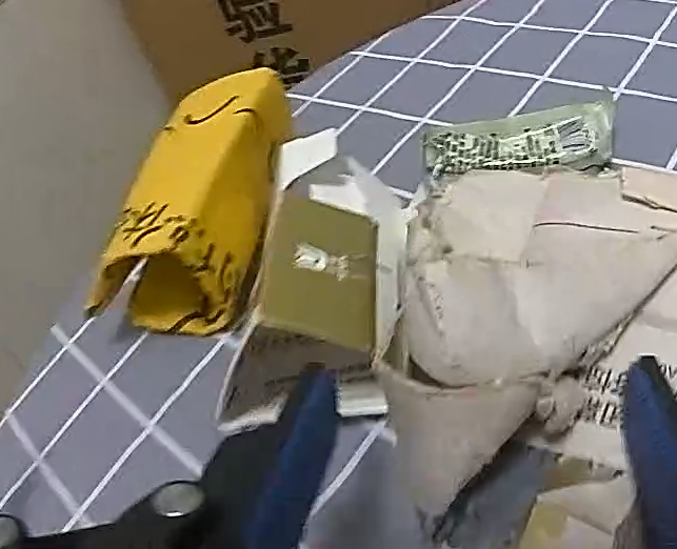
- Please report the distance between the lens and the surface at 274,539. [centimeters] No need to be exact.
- 9 cm
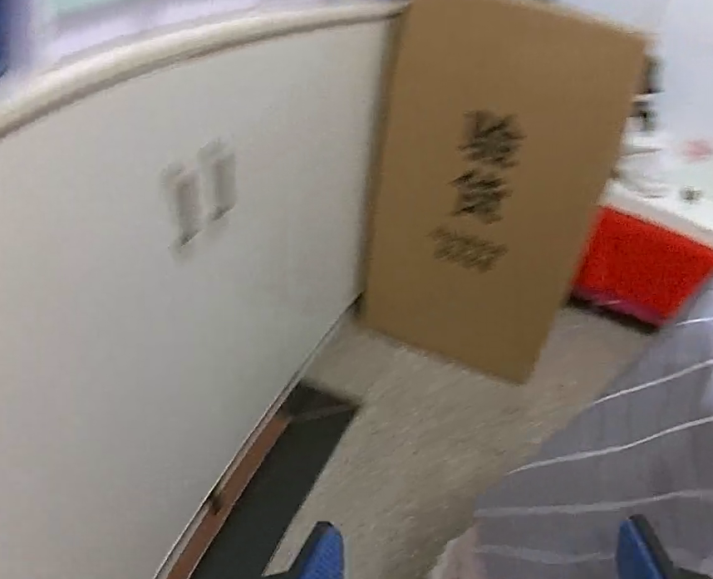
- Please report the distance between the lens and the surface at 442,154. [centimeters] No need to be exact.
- 95 cm
